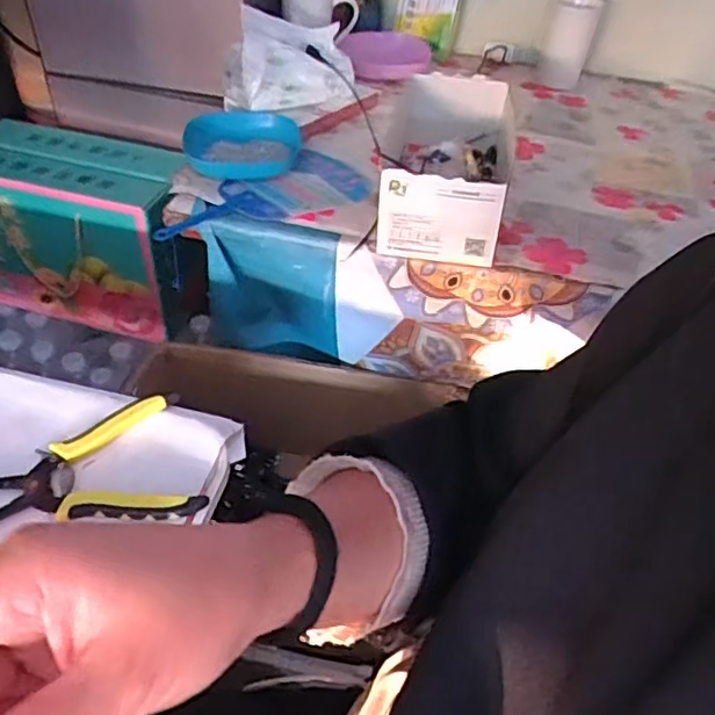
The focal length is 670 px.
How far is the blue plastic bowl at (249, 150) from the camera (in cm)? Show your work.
Edges: (182, 145), (302, 145)
True size ≈ 14.8 cm
Apparent size = 302 − 182 = 120 px
Depth = focal length × true size ÷ apparent size = 670 × 14.8 ÷ 120 = 82.6 cm
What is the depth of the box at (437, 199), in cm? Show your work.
Edges: (444, 74), (444, 262)
True size ≈ 21.5 cm
Apparent size = 262 − 74 = 188 px
Depth = focal length × true size ÷ apparent size = 670 × 21.5 ÷ 188 = 76.6 cm
